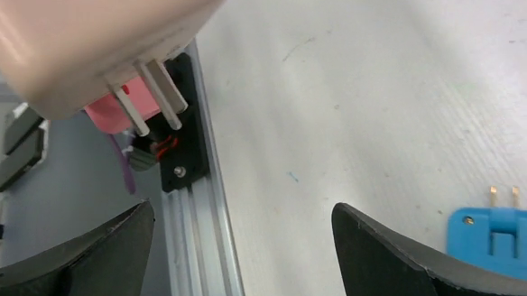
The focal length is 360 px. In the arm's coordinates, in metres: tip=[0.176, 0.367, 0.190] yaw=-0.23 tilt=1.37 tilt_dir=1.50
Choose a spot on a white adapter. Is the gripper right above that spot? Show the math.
White adapter: at (70, 21)
Where the gripper would land: (373, 268)
Offset right in the image ≈ 0.030 m (as if seen from straight overhead; perspective puts the point's pixel left of the landing spot)
Offset up in the image ≈ 0.006 m
Image right, in the arm's axes = (cos(yaw), sin(yaw)) = (cos(-0.23), sin(-0.23)) = (0.974, -0.228)
Image up, in the arm's axes = (-sin(yaw), cos(yaw)) = (0.228, 0.974)
Move = offset right × image right + offset up × image up = 0.030 × (0.974, -0.228) + 0.006 × (0.228, 0.974) = (0.031, -0.001) m
New position = tip + move = (0.176, 0.367) + (0.031, -0.001) = (0.207, 0.366) m
Length of the move = √(0.031² + (-0.001)²) = 0.031 m
Lined up (within 0.02 m)? 0.031 ≥ 0.02, so no
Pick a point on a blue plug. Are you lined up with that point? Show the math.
Blue plug: at (485, 237)
Where the gripper would land: (373, 268)
Offset right in the image ≈ 0.080 m
Offset up in the image ≈ 0.010 m
Image right, in the arm's axes = (cos(yaw), sin(yaw)) = (cos(-0.23), sin(-0.23)) = (0.974, -0.228)
Image up, in the arm's axes = (-sin(yaw), cos(yaw)) = (0.228, 0.974)
Move = offset right × image right + offset up × image up = 0.080 × (0.974, -0.228) + 0.010 × (0.228, 0.974) = (0.080, -0.009) m
New position = tip + move = (0.176, 0.367) + (0.080, -0.009) = (0.256, 0.358) m
Length of the move = √(0.080² + (-0.009)²) = 0.081 m
Lined up (within 0.02 m)? 0.081 ≥ 0.02, so no
